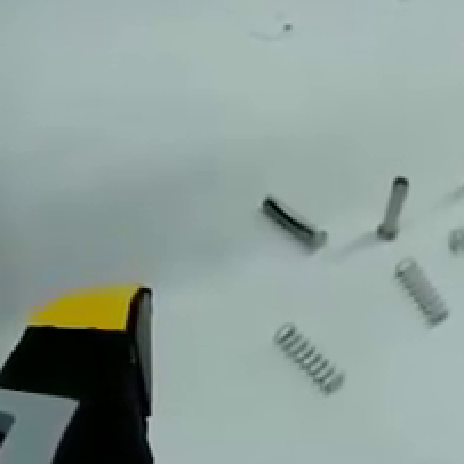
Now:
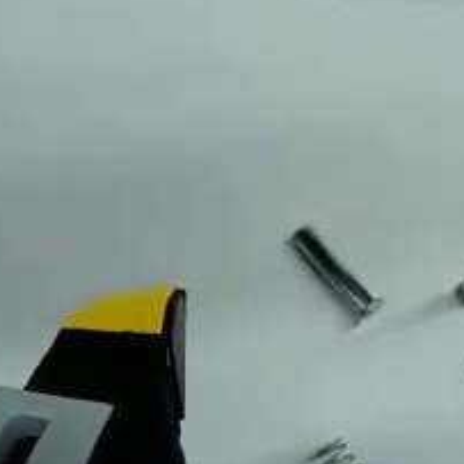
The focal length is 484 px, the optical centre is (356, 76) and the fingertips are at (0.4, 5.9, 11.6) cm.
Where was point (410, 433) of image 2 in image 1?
[348, 321]
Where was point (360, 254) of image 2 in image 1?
[311, 207]
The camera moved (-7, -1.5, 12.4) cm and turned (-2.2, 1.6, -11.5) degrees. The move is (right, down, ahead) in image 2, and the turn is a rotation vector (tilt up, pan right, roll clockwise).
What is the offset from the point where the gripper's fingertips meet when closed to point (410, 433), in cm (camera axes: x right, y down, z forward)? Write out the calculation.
In image 1: (348, 321)
Lens distortion: too large to triangulate
Estimated depth ≈ 17.6 cm
Right of the camera ≈ 2.4 cm
Down from the camera ≈ 16.2 cm
From the fingertips = (right, down, depth) − fingertips = (2.4, 16.2, 17.6) − (0.4, 5.9, 11.6) = (2.0, 10.3, 6.0) cm
Between the fingers? no
